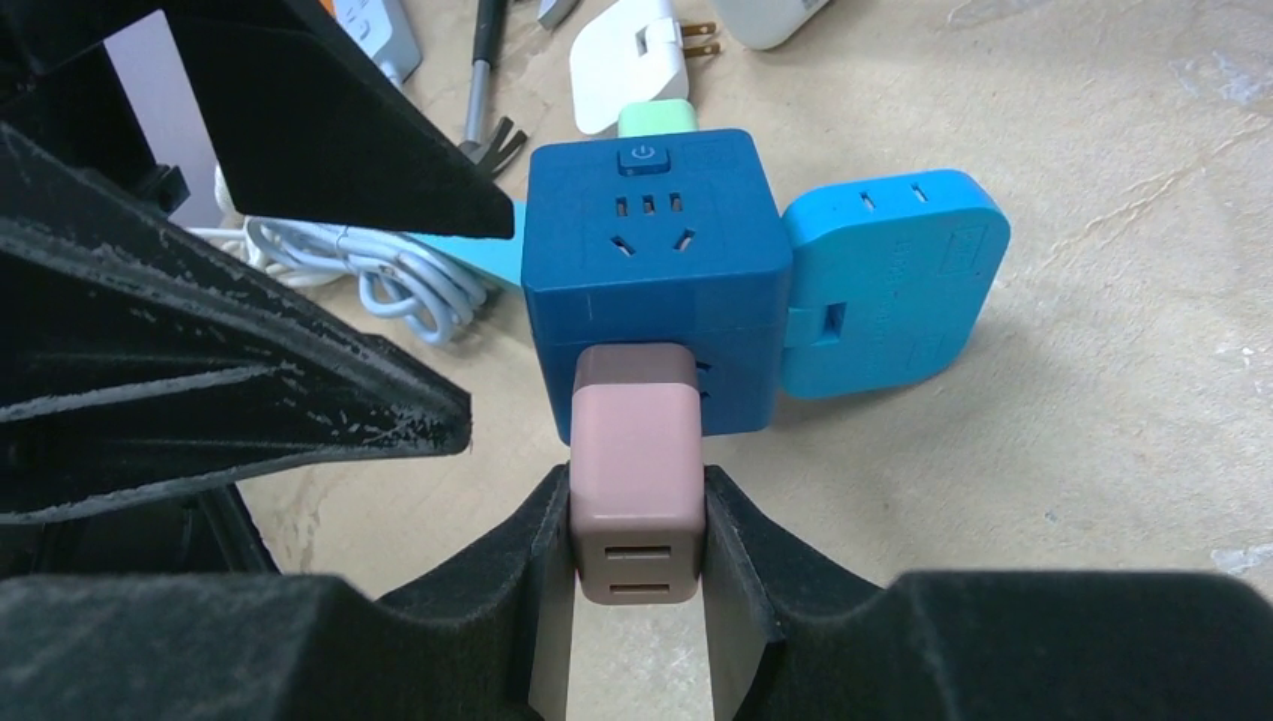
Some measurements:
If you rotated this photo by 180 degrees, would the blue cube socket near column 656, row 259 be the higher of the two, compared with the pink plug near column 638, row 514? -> No.
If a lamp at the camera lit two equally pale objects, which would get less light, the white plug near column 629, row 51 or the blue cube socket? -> The white plug.
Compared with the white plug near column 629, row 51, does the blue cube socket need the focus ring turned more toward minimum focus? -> Yes.
